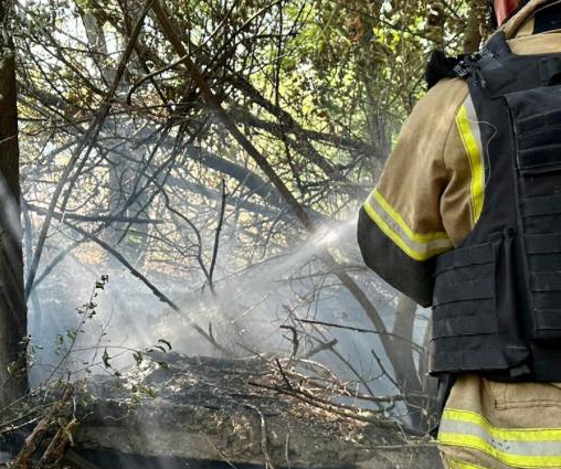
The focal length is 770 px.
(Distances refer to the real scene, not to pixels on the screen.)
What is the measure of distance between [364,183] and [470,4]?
1.36 meters

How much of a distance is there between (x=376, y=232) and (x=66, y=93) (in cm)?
333

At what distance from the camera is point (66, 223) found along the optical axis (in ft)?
15.2

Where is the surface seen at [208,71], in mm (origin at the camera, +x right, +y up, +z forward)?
(-441, 992, 4637)

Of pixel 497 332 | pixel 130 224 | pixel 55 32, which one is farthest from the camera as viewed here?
pixel 130 224

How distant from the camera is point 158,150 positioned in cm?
500

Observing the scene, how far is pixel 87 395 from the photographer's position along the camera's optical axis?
12.3 feet

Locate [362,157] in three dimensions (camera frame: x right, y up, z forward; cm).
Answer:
(54, 51, 512)

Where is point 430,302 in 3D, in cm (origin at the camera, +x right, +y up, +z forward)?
(36, -16, 188)

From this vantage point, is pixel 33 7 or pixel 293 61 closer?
pixel 33 7

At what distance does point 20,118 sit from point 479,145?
11.2 feet

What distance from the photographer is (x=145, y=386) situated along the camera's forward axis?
4106 mm

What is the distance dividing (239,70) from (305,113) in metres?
0.61

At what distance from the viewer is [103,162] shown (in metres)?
4.94

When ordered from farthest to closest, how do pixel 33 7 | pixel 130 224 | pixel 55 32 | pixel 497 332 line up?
pixel 130 224
pixel 55 32
pixel 33 7
pixel 497 332

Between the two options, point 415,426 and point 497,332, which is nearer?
point 497,332

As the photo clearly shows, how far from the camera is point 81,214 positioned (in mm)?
4854

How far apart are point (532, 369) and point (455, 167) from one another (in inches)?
17.4

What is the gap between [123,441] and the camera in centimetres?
406

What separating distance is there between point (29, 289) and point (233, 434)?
58.2 inches

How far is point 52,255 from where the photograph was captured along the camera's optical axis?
4.95m

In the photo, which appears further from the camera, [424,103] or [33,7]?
[33,7]

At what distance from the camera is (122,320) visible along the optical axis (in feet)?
19.1
